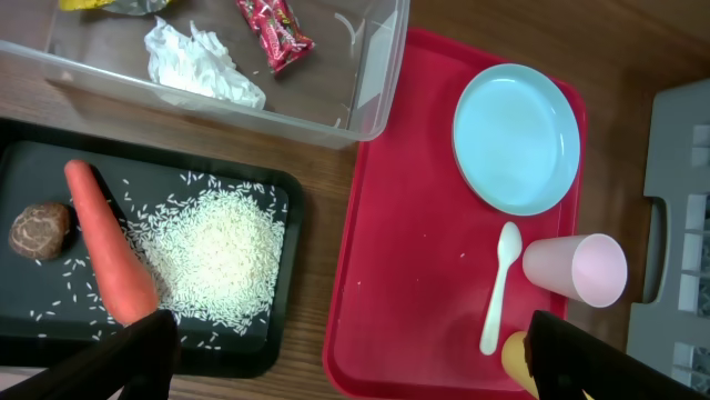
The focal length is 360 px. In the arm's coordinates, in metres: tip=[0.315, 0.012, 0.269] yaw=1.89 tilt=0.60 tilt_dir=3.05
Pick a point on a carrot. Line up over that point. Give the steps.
Carrot: pixel (105, 256)
Going straight down, the gripper lands at: (282, 259)
Error right in the image: about -0.145 m
Error up in the image: about 0.006 m
Image right, in the arm's axes = (cos(yaw), sin(yaw)) = (cos(1.89), sin(1.89)) = (-0.314, 0.949)
Image up, in the arm's axes = (-sin(yaw), cos(yaw)) = (-0.949, -0.314)
Move = error right * image right + error up * image up = -0.145 * (-0.314, 0.949) + 0.006 * (-0.949, -0.314) = (0.040, -0.139) m
Target = tip + move = (0.315, 0.012) + (0.040, -0.139) = (0.355, -0.127) m
Distance to move = sqrt(0.040^2 + (-0.139)^2) = 0.145 m
Lined up before the move (within 0.02 m)? 0.145 >= 0.02, so no
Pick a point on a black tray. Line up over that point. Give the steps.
Black tray: pixel (32, 167)
Going straight down, the gripper lands at: (282, 259)
Error right in the image: about -0.216 m
Error up in the image: about 0.081 m
Image right, in the arm's axes = (cos(yaw), sin(yaw)) = (cos(1.89), sin(1.89)) = (-0.314, 0.949)
Image up, in the arm's axes = (-sin(yaw), cos(yaw)) = (-0.949, -0.314)
Move = error right * image right + error up * image up = -0.216 * (-0.314, 0.949) + 0.081 * (-0.949, -0.314) = (-0.009, -0.230) m
Target = tip + move = (0.315, 0.012) + (-0.009, -0.230) = (0.306, -0.218) m
Distance to move = sqrt((-0.009)^2 + (-0.230)^2) = 0.230 m
Lined up before the move (within 0.02 m)? 0.230 >= 0.02, so no
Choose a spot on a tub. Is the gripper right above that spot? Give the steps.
Tub: pixel (366, 67)
Going straight down, the gripper lands at: (282, 259)
Error right in the image: about 0.081 m
Error up in the image: about 0.201 m
Image right, in the arm's axes = (cos(yaw), sin(yaw)) = (cos(1.89), sin(1.89)) = (-0.314, 0.949)
Image up, in the arm's axes = (-sin(yaw), cos(yaw)) = (-0.949, -0.314)
Move = error right * image right + error up * image up = 0.081 * (-0.314, 0.949) + 0.201 * (-0.949, -0.314) = (-0.216, 0.014) m
Target = tip + move = (0.315, 0.012) + (-0.216, 0.014) = (0.099, 0.026) m
Distance to move = sqrt((-0.216)^2 + 0.014^2) = 0.216 m
Lined up (within 0.02 m)? 0.216 >= 0.02, so no
